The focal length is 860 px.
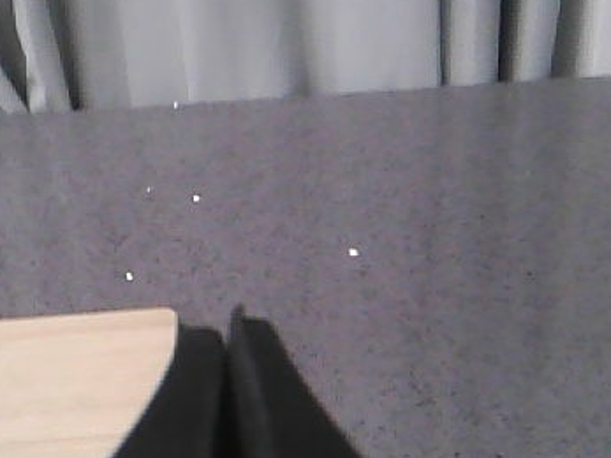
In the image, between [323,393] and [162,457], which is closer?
[162,457]

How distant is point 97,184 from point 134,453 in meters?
0.621

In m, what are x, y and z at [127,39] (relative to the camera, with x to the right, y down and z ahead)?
(-0.165, -0.176, 0.783)

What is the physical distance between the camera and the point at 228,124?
757 mm

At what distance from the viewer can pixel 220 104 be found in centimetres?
78.6

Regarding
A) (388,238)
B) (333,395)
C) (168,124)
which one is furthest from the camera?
(168,124)

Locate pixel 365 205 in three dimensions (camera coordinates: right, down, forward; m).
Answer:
(0.044, -0.018, 0.641)

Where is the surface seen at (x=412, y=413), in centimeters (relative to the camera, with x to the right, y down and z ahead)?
(5.6, 9.7, 47.8)

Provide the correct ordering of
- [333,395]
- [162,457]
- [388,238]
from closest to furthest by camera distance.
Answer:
[162,457] → [333,395] → [388,238]

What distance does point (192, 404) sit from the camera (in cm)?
9.2

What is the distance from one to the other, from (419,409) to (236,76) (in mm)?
407

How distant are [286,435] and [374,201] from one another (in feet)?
1.844

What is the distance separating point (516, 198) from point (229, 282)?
22.1cm

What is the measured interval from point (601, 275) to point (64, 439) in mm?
340

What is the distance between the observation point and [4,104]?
0.785 meters

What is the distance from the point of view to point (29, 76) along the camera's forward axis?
2.528ft

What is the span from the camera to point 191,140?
2.414 feet

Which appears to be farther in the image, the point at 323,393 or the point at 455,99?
the point at 455,99

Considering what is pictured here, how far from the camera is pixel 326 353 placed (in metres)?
0.516

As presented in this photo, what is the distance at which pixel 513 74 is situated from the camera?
31.72 inches

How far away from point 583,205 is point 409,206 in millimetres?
120

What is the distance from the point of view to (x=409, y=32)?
76.5 centimetres

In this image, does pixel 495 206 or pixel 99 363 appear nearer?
pixel 99 363
